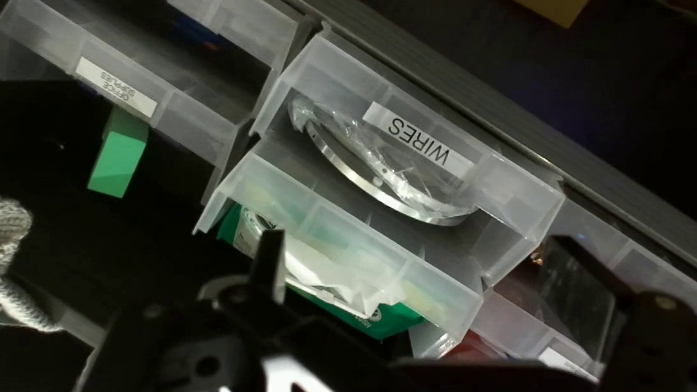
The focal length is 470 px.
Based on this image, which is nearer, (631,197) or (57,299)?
(631,197)

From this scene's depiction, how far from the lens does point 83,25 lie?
46.4 cm

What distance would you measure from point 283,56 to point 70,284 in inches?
12.29

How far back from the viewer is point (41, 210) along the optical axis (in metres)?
0.52

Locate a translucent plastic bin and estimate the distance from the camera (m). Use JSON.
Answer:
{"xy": [362, 244], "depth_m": 0.437}

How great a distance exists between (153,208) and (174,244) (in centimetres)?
6.5

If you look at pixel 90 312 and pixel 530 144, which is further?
pixel 90 312

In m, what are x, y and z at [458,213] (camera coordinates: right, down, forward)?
(0.093, 0.015, 0.404)

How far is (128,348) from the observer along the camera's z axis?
9.1cm

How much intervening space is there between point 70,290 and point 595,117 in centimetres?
73.2

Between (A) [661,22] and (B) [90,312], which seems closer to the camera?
(B) [90,312]

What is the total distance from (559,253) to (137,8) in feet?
1.90

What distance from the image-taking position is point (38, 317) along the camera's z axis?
441 mm

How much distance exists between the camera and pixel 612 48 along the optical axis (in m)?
0.71

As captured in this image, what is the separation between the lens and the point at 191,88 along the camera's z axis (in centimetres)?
49.0

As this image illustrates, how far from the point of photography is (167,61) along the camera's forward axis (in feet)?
1.68

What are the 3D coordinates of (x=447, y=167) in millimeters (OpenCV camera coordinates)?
(87, -25, 420)

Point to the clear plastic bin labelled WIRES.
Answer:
(500, 180)

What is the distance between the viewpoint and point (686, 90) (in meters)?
0.71
